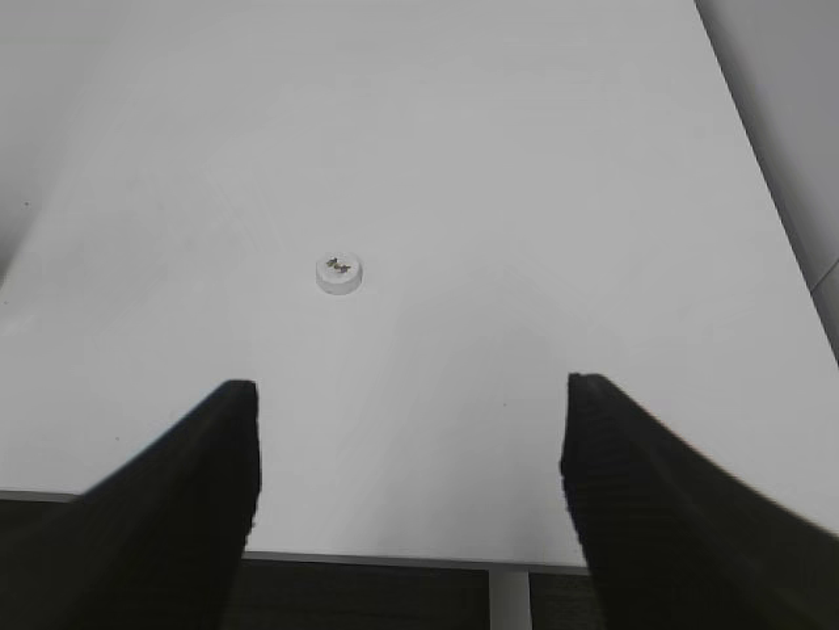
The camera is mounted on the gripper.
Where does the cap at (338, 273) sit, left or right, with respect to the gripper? That's left.
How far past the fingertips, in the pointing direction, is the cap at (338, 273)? 30.0 cm.
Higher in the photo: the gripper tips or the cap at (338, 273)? In the photo, the cap at (338, 273) appears higher than the gripper tips.
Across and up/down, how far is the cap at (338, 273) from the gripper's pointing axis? Shift 4.7 cm left and 9.5 cm down.
